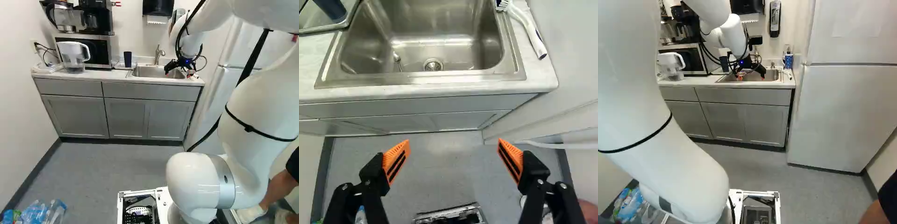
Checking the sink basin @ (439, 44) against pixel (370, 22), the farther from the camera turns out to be the sink basin @ (439, 44).
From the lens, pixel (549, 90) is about 34.6 centimeters away.
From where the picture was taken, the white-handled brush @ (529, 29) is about 36.1 centimeters away.
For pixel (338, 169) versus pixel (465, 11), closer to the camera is pixel (465, 11).
